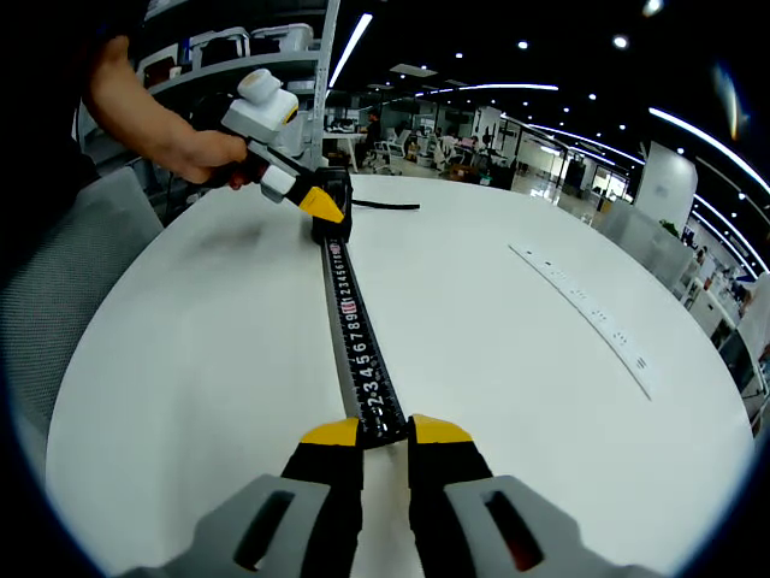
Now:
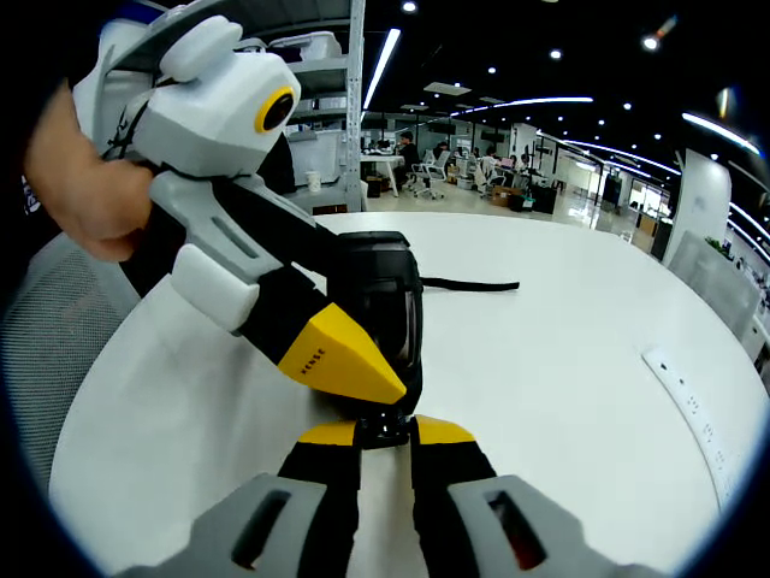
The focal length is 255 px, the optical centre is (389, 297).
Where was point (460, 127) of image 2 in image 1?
[424, 107]
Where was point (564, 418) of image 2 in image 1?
[429, 254]
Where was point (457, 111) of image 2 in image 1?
[422, 92]
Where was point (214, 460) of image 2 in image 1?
[245, 266]
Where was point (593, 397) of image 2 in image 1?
[453, 251]
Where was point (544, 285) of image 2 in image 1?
[441, 211]
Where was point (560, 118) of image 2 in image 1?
[525, 103]
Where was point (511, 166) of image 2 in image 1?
[471, 146]
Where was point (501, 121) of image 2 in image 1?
[465, 102]
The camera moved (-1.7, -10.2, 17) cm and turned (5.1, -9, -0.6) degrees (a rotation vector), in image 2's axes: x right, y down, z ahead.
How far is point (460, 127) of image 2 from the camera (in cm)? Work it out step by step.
Same point in image 1: (424, 107)
Lens distortion: too large to triangulate
Depth by eye ≈ 499.3 cm
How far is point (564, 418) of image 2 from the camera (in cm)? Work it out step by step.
Same point in image 1: (429, 254)
Lens distortion: too large to triangulate
Depth by eye ≈ 12.1 cm
